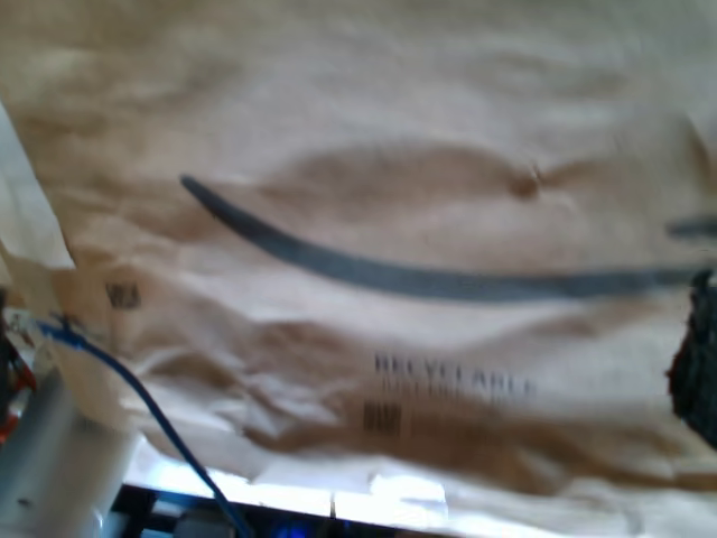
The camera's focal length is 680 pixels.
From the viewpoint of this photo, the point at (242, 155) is 30 cm away.
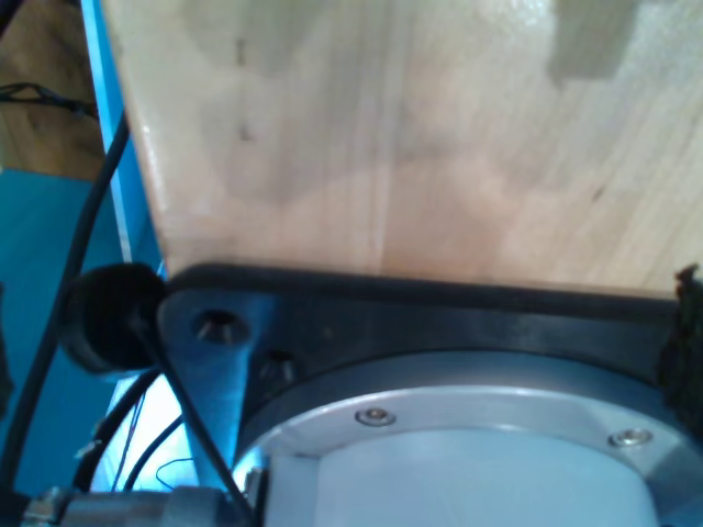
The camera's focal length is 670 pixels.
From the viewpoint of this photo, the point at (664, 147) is 11 cm away.
